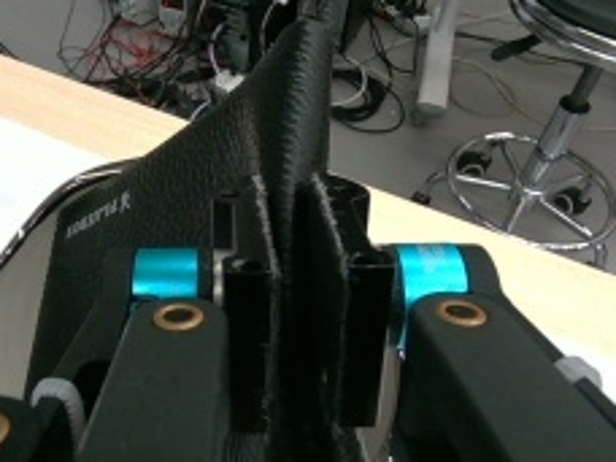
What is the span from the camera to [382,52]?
173.2cm

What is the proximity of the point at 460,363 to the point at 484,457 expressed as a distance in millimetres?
12

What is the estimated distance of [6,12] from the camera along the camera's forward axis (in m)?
1.627

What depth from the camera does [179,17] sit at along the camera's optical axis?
1573 mm

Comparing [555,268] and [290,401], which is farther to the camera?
[555,268]

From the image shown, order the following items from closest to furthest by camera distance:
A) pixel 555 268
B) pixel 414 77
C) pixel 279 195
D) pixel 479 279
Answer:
1. pixel 479 279
2. pixel 279 195
3. pixel 555 268
4. pixel 414 77

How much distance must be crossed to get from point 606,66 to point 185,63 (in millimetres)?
1016

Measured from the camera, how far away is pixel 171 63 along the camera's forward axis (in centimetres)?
153.3

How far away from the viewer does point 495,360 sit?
68mm

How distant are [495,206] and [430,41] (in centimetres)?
60.7

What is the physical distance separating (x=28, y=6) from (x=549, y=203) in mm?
1493

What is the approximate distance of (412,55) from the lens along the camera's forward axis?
5.728 ft

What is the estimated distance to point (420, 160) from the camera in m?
1.422

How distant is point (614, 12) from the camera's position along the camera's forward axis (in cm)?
82.9

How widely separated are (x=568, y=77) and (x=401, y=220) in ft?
5.296

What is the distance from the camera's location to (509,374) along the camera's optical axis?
66 millimetres

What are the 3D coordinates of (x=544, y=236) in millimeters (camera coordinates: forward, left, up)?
(1227, -463, -13)

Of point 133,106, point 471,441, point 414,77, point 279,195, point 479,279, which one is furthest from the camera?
point 414,77

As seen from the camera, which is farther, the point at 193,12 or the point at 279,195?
the point at 193,12

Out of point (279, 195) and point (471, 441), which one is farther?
point (279, 195)

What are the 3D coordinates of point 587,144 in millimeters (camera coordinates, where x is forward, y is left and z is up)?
(1544, -680, 210)

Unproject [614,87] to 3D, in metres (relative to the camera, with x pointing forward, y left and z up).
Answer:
(1.745, -0.836, 0.392)

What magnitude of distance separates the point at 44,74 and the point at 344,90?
47.29 inches
